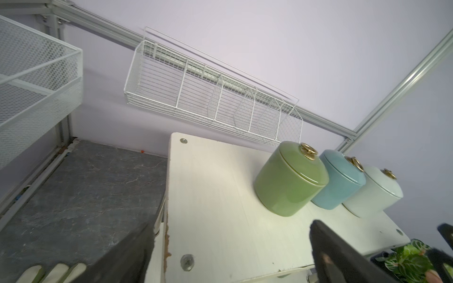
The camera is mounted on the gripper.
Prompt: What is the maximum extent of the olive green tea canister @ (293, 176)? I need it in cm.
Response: 10.0 cm

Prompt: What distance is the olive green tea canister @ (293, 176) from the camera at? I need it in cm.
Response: 19.8 cm

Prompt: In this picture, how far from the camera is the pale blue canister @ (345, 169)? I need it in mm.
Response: 251 mm

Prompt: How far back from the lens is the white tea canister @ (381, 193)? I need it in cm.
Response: 27.3 cm

